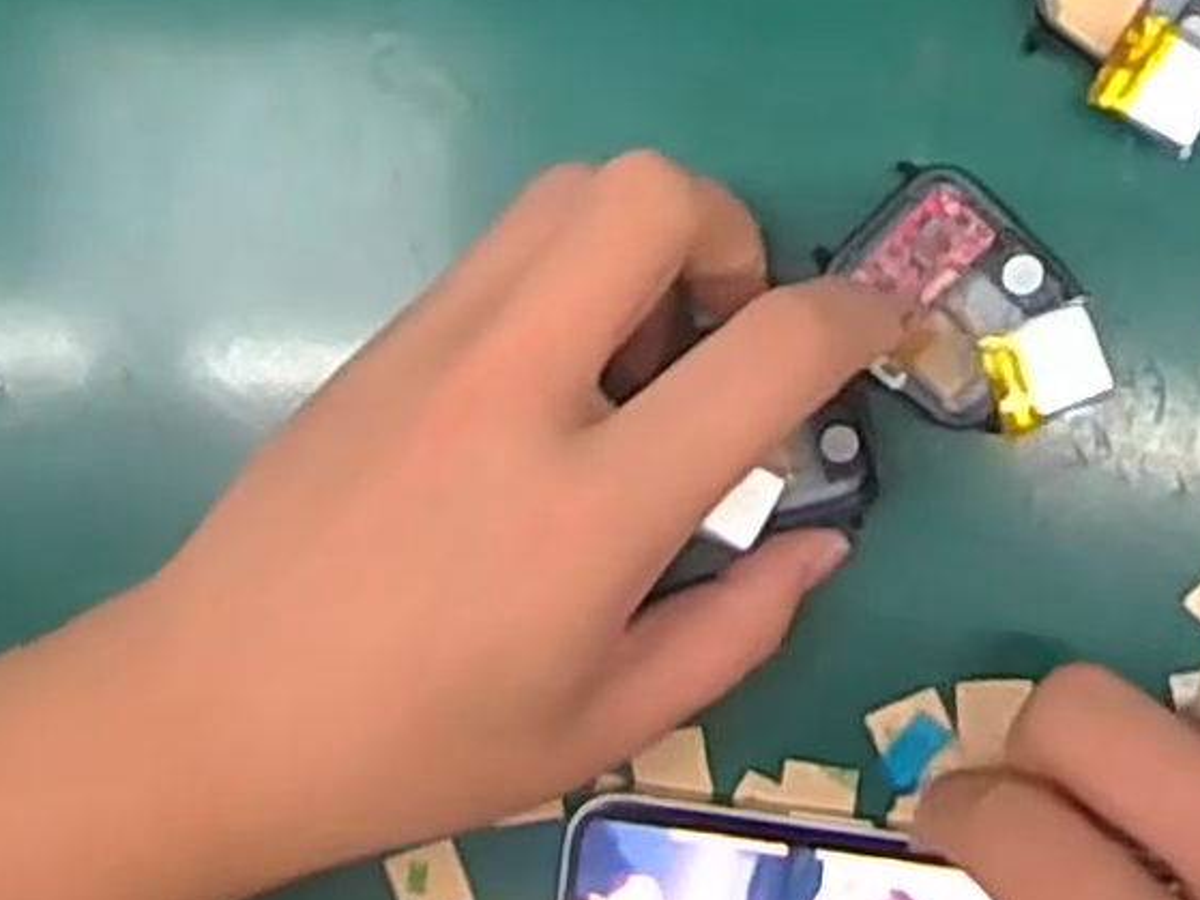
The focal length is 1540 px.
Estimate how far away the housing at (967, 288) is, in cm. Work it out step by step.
Edges: (887, 194), (1096, 403)
Actual span ≈ 5.6 cm
Apparent span = √((1096 − 887)² + (403 − 194)²) = 296 px
Depth = focal length × actual span ÷ apparent span = 1540 × 5.6 ÷ 296 = 29.1 cm
